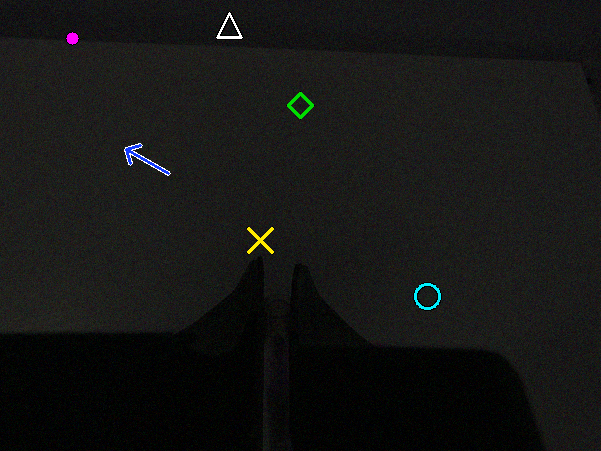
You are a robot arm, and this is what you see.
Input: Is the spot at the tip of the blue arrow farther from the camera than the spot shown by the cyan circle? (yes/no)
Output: No
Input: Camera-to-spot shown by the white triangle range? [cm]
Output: 26.6
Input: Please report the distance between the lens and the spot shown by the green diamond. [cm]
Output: 27.8
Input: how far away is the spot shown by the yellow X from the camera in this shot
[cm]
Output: 24.8
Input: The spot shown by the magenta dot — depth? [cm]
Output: 24.1
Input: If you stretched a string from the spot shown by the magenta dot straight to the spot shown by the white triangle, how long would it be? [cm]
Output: 10.5
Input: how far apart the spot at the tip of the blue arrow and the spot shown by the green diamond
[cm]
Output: 12.7
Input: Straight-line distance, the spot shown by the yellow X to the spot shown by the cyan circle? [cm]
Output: 14.1
